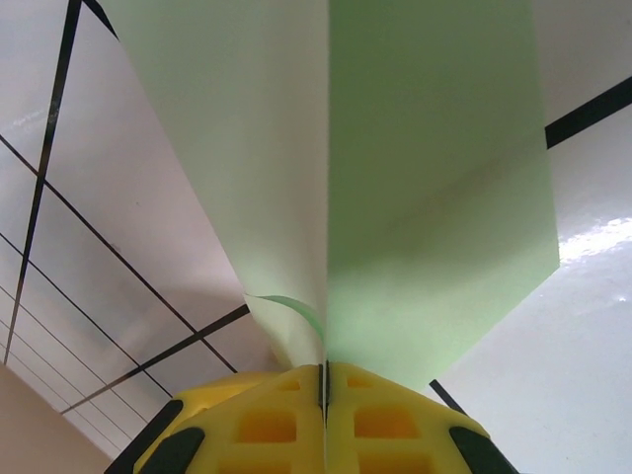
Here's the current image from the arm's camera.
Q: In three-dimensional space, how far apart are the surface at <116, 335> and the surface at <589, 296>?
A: 10 in
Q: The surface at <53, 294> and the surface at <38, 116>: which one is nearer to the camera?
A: the surface at <38, 116>
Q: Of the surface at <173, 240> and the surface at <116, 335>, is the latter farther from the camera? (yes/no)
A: yes
